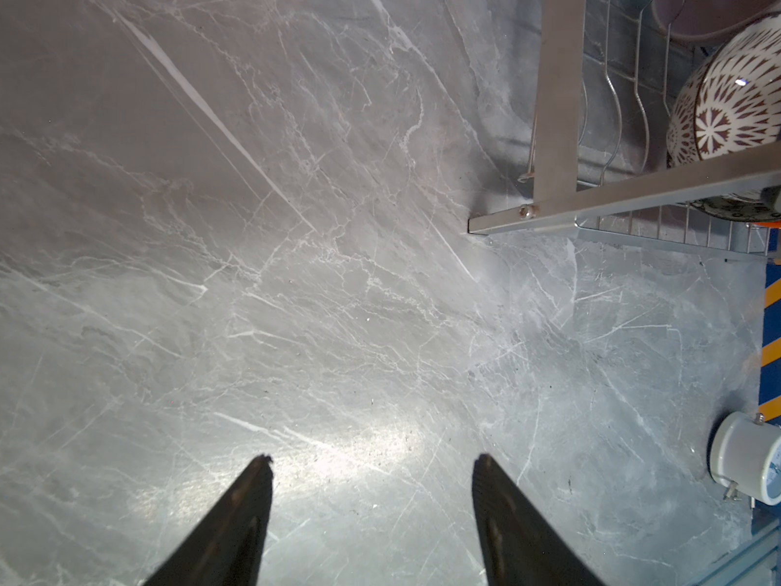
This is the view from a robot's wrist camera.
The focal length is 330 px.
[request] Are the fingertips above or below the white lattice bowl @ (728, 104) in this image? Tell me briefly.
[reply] In the image, the fingertips are below the white lattice bowl @ (728, 104).
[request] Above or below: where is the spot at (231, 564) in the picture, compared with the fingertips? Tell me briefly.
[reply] In the picture, the spot at (231, 564) is below the fingertips.
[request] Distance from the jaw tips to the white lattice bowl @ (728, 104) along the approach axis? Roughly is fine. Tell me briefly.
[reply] Roughly 24 cm ahead of the tips.
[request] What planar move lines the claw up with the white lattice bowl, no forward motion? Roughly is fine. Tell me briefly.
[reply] Move 29 cm to the right and 9 cm up.
